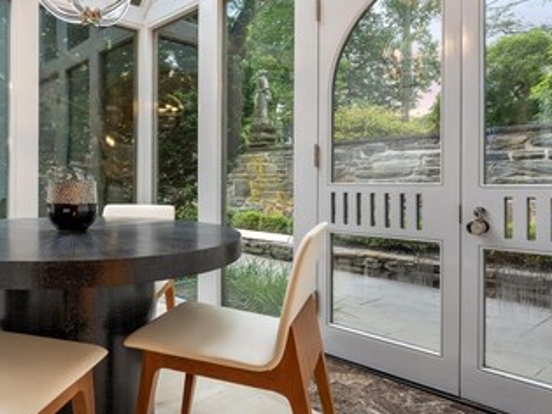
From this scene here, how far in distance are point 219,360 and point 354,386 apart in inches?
51.4

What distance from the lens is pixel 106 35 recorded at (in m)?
3.62

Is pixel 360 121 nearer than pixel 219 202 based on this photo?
Yes

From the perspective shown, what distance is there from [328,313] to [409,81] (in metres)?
1.32

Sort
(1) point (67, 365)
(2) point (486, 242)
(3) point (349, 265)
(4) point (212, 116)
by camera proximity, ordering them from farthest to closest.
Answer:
(4) point (212, 116) → (3) point (349, 265) → (2) point (486, 242) → (1) point (67, 365)

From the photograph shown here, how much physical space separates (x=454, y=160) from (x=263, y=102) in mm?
1260

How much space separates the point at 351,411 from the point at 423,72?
1.62m

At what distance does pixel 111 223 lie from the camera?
6.70 feet

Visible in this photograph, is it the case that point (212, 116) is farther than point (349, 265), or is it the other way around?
point (212, 116)

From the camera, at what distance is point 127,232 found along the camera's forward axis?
172 centimetres

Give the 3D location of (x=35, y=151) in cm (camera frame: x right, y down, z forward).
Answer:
(-176, -40, 312)

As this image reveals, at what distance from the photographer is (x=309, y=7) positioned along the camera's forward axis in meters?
2.80

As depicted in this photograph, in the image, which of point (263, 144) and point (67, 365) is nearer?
point (67, 365)

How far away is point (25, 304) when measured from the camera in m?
1.46

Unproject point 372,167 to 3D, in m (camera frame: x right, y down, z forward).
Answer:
(0.47, -0.22, 2.65)

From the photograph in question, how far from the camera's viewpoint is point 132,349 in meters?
1.66

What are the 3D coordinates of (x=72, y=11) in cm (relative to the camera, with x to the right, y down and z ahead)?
(-89, -87, 188)

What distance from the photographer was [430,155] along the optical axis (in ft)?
8.15

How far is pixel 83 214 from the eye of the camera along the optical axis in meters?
1.74

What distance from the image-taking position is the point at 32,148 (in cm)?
310

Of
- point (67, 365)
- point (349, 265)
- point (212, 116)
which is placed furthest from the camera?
point (212, 116)

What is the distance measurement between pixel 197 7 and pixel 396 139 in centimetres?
187

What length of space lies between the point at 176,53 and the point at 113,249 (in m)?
2.77
